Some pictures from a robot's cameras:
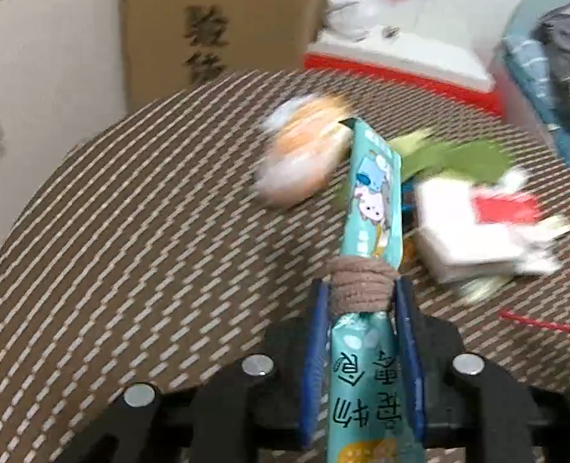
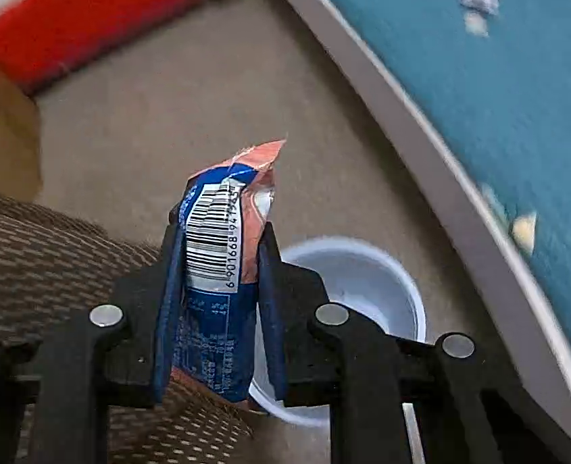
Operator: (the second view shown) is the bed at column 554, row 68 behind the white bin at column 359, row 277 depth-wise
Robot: No
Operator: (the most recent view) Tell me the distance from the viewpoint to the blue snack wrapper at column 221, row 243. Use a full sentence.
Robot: By my estimate, the blue snack wrapper at column 221, row 243 is 10.8 cm from the camera.
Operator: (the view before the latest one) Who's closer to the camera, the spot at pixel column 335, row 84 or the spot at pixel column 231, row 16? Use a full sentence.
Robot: Of the spot at pixel column 335, row 84 and the spot at pixel column 231, row 16, nearest the camera position is the spot at pixel column 335, row 84.
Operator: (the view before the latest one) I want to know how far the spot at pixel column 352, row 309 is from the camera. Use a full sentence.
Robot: The spot at pixel column 352, row 309 lies at roughly 11.1 cm from the camera.
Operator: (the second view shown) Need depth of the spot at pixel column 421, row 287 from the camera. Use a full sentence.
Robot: The z-distance from the camera to the spot at pixel column 421, row 287 is 76.3 cm.
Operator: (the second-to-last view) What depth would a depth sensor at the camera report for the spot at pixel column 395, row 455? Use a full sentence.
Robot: The scene depth at the spot at pixel column 395, row 455 is 8.9 cm.
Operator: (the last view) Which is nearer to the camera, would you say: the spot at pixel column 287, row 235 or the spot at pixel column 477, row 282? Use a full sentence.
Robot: Out of the spot at pixel column 287, row 235 and the spot at pixel column 477, row 282, closest to the camera is the spot at pixel column 477, row 282.
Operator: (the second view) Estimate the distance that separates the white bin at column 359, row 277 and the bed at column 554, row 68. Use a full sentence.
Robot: The vector from the white bin at column 359, row 277 to the bed at column 554, row 68 has a length of 40.3 cm.
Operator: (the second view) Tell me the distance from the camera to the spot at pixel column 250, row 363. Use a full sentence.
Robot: In camera coordinates, the spot at pixel column 250, row 363 has a depth of 12.9 cm.
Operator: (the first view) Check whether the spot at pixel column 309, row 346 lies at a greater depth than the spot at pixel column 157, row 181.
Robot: No
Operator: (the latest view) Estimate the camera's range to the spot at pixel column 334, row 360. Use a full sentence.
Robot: The estimated depth of the spot at pixel column 334, row 360 from the camera is 8.0 cm.
